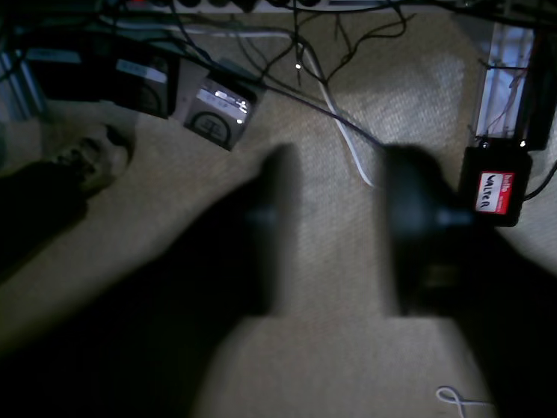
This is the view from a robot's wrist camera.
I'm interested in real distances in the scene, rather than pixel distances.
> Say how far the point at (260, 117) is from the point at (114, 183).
Close to 32.8 cm.
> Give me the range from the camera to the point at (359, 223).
I'd estimate 74.5 cm.
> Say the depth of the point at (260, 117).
Depth: 69.7 cm.
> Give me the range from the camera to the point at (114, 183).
83.5 cm, roughly.
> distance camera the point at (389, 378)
I'd estimate 92.2 cm.
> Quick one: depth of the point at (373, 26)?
Approximately 58.5 cm.
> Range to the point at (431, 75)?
About 58.8 cm.
